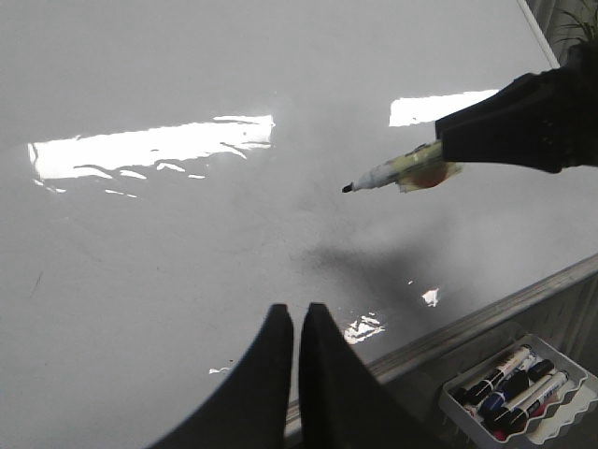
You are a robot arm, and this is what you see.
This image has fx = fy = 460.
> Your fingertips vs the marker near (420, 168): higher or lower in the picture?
Lower.
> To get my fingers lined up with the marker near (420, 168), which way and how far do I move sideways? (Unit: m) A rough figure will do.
0.09m right.
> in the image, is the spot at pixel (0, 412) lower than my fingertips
Yes.
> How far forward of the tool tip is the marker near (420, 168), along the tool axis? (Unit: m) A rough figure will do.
0.20m.
